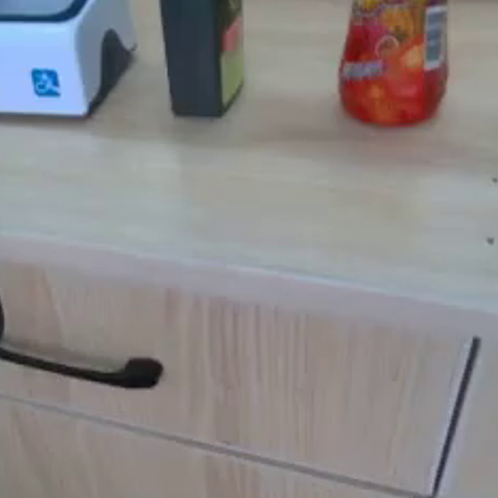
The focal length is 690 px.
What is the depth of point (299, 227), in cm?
35.9
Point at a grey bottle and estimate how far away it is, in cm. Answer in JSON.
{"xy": [200, 30], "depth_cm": 40.5}
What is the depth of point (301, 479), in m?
0.434
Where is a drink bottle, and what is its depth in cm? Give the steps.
Pixel: (397, 34)
Edges: (349, 33), (448, 40)
Size in the image = √((448 - 349)² + (40 - 33)²) = 99 px
Real size ≈ 5.6 cm
Depth = focal length · real size / size in the image = 690 · 5.6 / 99 = 39.0 cm
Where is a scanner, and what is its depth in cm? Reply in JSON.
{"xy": [39, 34], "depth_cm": 42.0}
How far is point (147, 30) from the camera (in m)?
0.551
